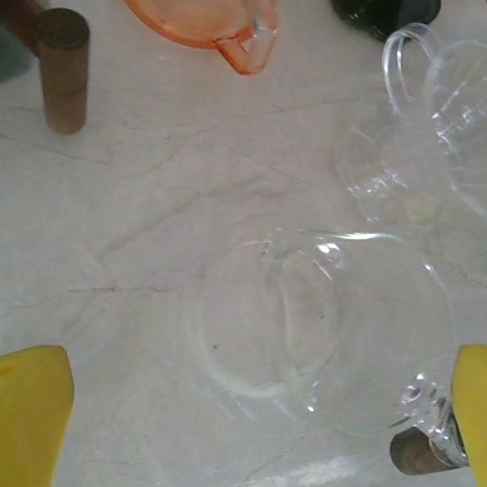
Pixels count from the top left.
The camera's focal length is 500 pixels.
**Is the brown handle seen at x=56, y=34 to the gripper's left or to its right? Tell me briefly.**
The brown handle seen at x=56, y=34? left.

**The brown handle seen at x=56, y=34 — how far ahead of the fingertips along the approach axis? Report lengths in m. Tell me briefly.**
The brown handle seen at x=56, y=34: 0.119 meters.

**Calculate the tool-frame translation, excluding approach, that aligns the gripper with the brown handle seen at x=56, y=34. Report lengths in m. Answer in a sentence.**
It's 0.074 meters left and 0.042 meters up.

